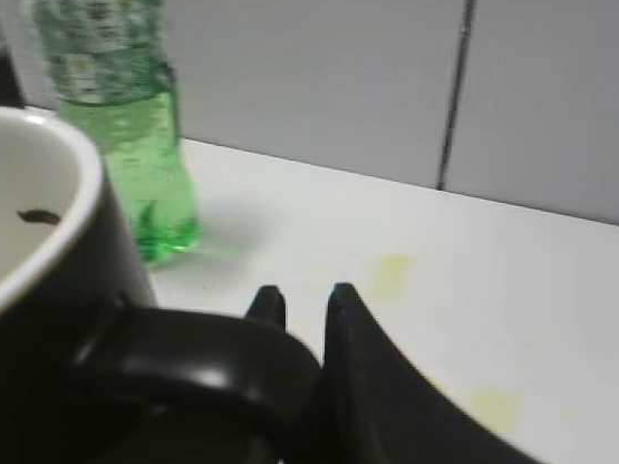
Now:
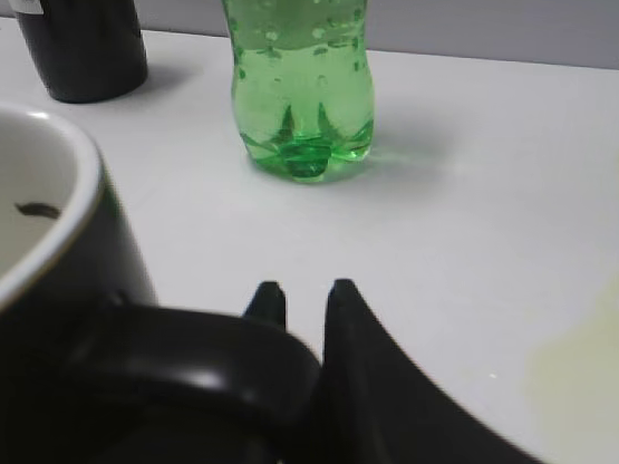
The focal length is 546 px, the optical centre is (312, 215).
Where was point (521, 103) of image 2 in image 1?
[332, 208]
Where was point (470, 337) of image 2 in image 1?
hidden
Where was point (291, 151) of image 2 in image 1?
hidden
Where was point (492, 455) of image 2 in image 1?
on the gripper
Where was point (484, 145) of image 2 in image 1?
[289, 243]
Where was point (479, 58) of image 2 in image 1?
[319, 163]
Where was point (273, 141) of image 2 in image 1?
hidden
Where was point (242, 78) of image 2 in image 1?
hidden
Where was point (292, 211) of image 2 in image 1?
hidden
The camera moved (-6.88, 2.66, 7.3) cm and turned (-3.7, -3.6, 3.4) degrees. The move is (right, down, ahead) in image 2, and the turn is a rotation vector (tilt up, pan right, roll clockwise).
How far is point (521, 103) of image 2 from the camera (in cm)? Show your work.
Match in image 1: (332, 208)
Lens distortion: small
With the camera's turn undone = (332, 208) rotated by (3.7, 3.6, -3.4) degrees = (365, 170)
Shift in x = 365 − 521 = -156 px
Pixels from centre = 365 − 312 = 53 px
Depth = (focal length × move right − pixels from centre × move ahead) / shift = (546 × (-6.88) − 53 × 7.3) / (-156) = (-3756.48 − 386.9) / (-156) = -4143.38 / (-156) = 26.6 cm
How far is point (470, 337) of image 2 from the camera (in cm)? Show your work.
Match in image 1: hidden, so can't triangulate
Depth ≈ 15.9 cm
